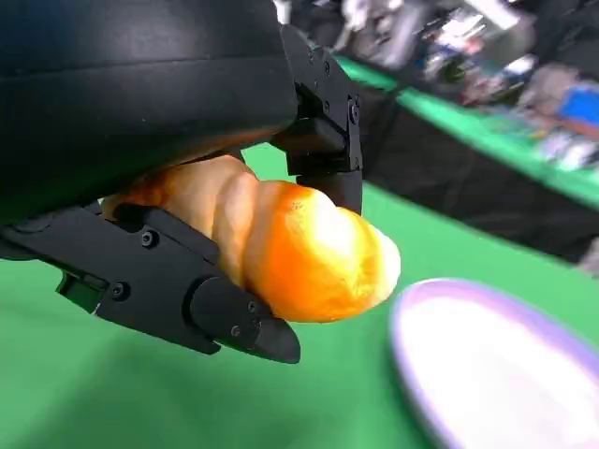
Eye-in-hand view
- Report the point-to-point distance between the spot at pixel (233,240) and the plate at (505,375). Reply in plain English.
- The distance separating the spot at pixel (233,240) and the plate at (505,375) is roughly 24.9 centimetres.
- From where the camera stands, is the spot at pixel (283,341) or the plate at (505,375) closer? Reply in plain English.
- Measured from the camera, the closer of the spot at pixel (283,341) and the plate at (505,375) is the spot at pixel (283,341).
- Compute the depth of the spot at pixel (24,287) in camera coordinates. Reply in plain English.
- The spot at pixel (24,287) sits 19.8 centimetres from the camera.
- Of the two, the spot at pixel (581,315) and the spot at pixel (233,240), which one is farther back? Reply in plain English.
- Measured from the camera, the farther of the spot at pixel (581,315) and the spot at pixel (233,240) is the spot at pixel (581,315).
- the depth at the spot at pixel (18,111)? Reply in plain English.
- The spot at pixel (18,111) sits 4.9 centimetres from the camera.
